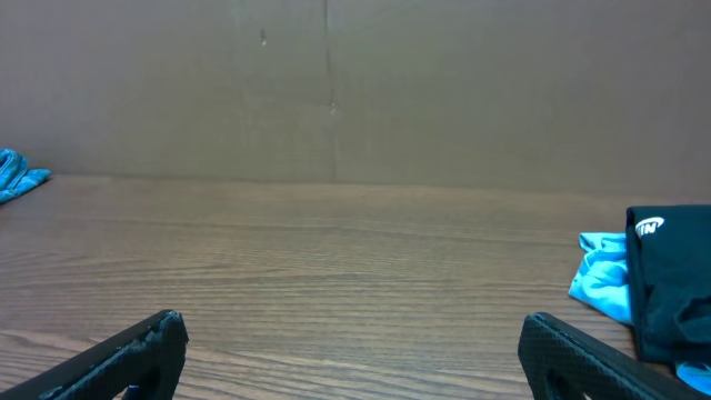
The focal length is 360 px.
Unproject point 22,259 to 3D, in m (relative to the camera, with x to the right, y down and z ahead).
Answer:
(-0.421, 0.078, 0.456)

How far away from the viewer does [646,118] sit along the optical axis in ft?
1.74

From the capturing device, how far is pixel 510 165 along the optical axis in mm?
590

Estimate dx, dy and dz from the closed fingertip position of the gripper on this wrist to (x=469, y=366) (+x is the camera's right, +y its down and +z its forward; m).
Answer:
(0.098, 0.105, 0.205)

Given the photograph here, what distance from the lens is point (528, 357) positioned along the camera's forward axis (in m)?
0.09

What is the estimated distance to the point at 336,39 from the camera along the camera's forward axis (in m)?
0.55

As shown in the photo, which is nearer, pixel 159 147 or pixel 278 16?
pixel 278 16

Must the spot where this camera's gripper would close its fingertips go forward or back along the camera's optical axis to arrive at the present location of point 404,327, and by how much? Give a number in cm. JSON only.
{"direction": "forward", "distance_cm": 24.6}

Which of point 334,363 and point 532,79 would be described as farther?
point 532,79

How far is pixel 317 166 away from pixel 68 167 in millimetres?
517

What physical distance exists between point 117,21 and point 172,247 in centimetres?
39.2

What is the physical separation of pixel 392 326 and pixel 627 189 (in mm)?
491

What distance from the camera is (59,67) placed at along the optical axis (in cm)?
62.7

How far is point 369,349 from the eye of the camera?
0.32 metres

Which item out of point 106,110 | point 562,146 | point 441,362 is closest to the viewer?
point 441,362

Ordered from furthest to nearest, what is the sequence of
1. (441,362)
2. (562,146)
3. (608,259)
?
(562,146) → (608,259) → (441,362)

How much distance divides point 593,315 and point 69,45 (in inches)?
33.36

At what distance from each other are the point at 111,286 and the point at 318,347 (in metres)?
0.26

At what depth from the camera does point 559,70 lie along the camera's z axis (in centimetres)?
51.9

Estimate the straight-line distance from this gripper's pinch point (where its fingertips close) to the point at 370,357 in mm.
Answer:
239

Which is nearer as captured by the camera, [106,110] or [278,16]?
[278,16]

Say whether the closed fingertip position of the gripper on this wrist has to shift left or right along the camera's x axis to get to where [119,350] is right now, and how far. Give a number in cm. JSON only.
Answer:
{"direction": "left", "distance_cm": 4.5}

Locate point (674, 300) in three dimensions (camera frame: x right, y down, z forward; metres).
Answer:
(0.250, 0.079, 0.277)

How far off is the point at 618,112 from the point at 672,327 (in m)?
0.38

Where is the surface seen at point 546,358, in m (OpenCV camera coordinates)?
(0.045, 0.037, 0.083)

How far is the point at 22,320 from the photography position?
1.176ft

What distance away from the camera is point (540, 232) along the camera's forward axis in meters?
0.48
